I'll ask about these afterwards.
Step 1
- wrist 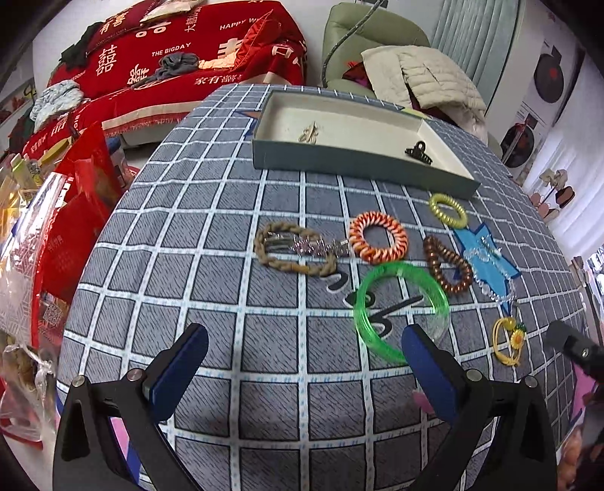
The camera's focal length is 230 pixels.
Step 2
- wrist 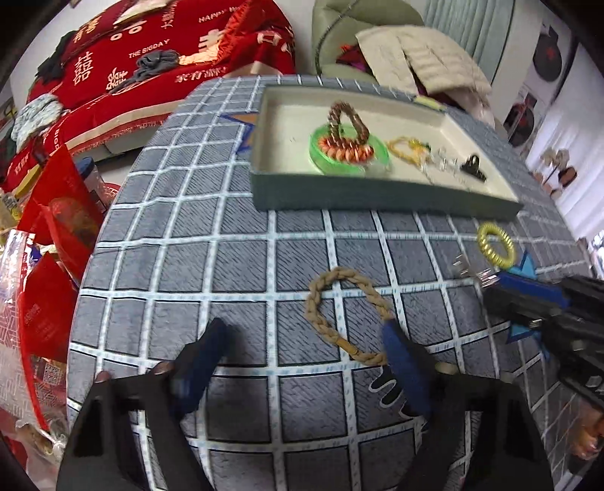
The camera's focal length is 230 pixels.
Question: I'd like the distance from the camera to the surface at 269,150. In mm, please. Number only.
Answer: 202

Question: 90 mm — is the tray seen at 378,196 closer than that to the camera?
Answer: no

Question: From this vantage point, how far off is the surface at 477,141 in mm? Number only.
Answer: 317

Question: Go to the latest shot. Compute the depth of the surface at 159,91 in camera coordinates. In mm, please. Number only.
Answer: 675

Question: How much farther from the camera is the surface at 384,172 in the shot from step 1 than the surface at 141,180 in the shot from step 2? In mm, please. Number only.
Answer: 55

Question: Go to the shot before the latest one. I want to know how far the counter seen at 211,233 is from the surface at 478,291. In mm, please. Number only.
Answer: 247

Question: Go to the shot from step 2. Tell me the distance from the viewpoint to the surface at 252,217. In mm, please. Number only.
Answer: 164

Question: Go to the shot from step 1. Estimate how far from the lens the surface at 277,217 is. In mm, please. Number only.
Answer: 195

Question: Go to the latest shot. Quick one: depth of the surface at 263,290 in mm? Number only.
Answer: 136

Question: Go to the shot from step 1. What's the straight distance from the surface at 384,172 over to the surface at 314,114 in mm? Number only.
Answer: 191

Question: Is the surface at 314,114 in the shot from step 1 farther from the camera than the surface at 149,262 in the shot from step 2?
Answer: yes

